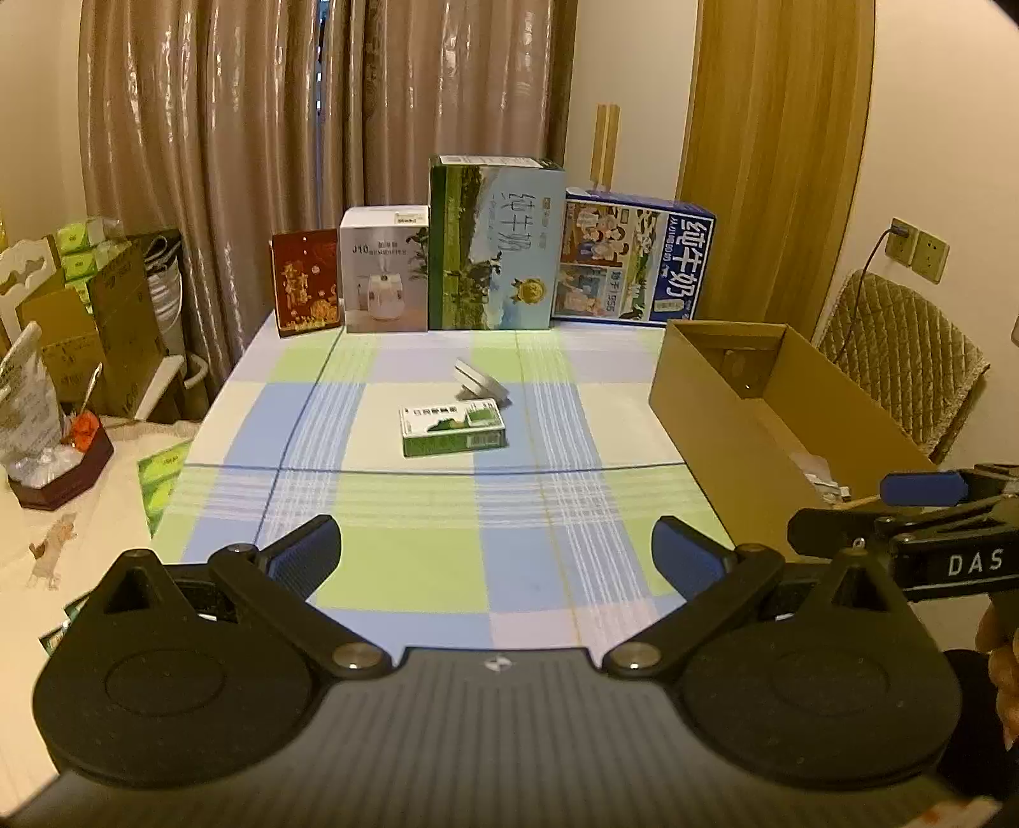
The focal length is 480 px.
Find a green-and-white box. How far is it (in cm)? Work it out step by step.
Position in the image: (451, 427)
Endpoints: (402, 433), (502, 422)
Apparent span = √((502 - 402)² + (433 - 422)²) = 101 px
True span ≈ 11.1 cm
Depth = focal length · true span / apparent span = 480 · 11.1 / 101 = 52.8 cm
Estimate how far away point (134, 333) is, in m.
1.02
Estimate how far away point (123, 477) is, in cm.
75.7
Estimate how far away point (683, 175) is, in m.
0.77
